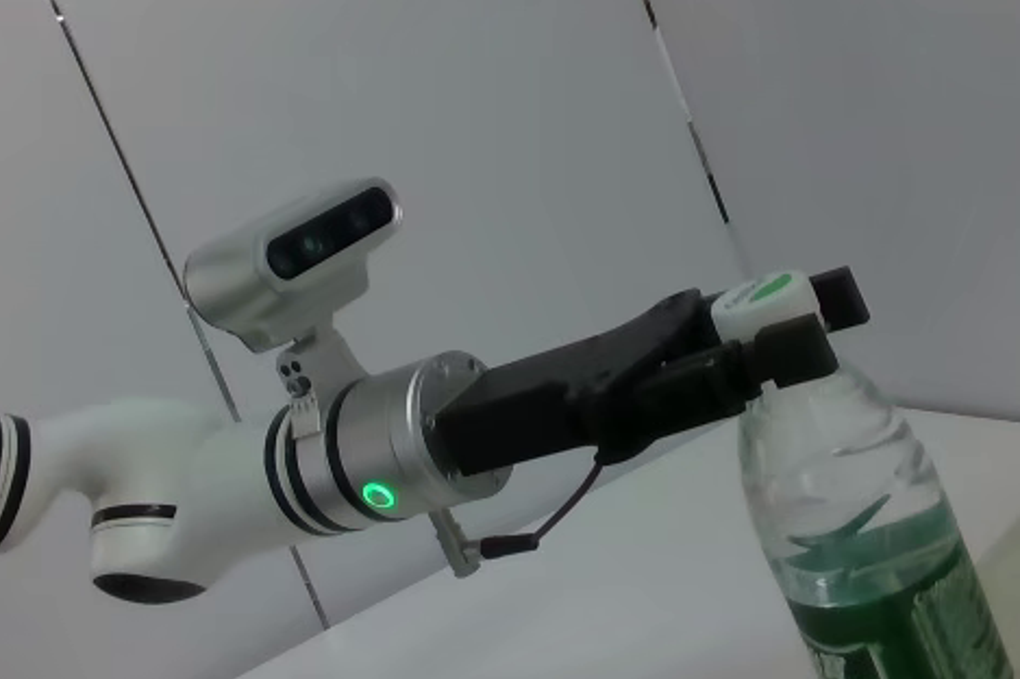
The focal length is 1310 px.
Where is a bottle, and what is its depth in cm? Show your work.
Location: (873, 566)
Edge pixels: (797, 624), (969, 557)
Size in the image = √((969 - 797)² + (624 - 557)²) = 185 px
Real size ≈ 6.3 cm
Distance from the camera = focal length × real size / size in the image = 1310 × 6.3 / 185 = 44.6 cm
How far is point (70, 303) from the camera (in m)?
0.87
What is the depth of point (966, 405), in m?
0.86
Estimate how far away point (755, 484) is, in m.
0.46
